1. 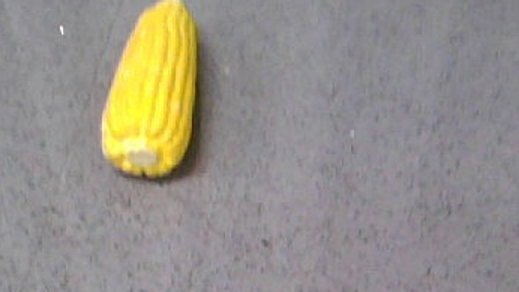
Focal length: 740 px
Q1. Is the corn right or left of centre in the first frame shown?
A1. Left

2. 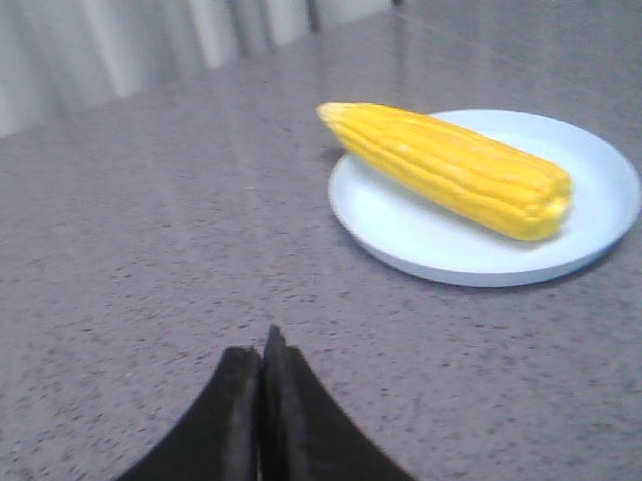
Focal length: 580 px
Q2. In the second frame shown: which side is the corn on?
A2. Right

